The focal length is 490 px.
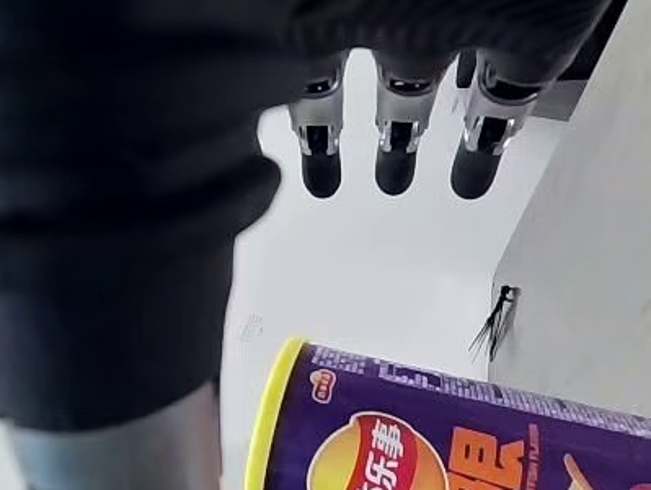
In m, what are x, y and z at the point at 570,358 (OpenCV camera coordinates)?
(0.221, 0.103, 0.445)

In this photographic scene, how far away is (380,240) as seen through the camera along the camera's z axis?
86.8 centimetres

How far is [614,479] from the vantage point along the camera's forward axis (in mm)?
157

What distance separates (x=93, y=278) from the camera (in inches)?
2.06

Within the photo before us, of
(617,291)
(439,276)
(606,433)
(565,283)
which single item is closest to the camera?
(606,433)

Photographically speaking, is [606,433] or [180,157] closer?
[180,157]

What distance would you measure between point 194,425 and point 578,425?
0.503 ft

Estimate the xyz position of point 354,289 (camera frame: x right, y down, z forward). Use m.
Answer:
(0.049, 0.075, 0.816)

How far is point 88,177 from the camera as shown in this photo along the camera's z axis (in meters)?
0.050

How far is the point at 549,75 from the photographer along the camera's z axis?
112mm

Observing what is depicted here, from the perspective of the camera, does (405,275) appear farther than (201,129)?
Yes

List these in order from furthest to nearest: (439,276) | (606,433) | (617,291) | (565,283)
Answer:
1. (439,276)
2. (565,283)
3. (617,291)
4. (606,433)

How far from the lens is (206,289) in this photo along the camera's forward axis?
0.061 metres

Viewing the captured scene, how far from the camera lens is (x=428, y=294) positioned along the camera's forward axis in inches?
32.03

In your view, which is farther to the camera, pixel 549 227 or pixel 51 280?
pixel 549 227

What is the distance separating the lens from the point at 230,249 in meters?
0.062

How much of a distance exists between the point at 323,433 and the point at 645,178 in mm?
364

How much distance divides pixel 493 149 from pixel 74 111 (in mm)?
137

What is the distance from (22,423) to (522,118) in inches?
5.57

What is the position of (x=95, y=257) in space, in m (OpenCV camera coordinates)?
(-0.024, 0.001, 0.052)

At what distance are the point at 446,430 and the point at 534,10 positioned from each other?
128mm

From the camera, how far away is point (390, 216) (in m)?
0.896
